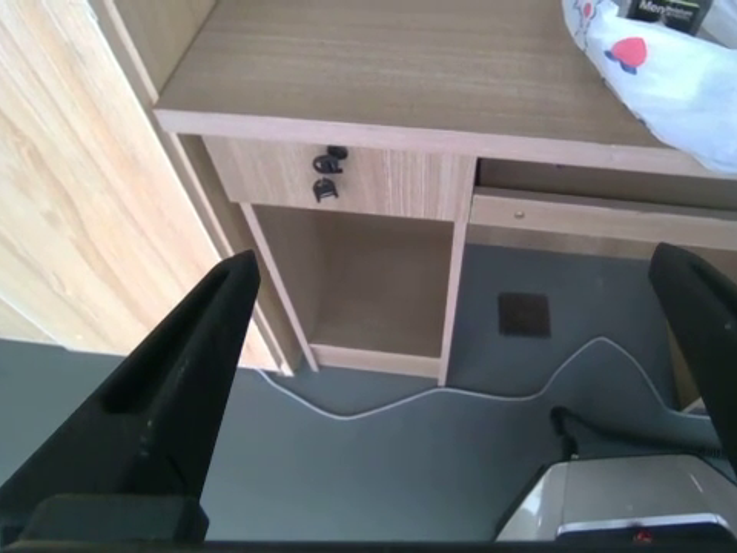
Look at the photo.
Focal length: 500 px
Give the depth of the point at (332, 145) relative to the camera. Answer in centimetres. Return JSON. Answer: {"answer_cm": 51.6}
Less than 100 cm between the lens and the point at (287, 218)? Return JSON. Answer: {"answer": true}
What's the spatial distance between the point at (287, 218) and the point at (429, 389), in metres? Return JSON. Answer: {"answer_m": 0.498}
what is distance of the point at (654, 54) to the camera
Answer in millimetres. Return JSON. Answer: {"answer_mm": 388}
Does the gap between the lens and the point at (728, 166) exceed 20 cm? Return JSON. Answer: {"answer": true}
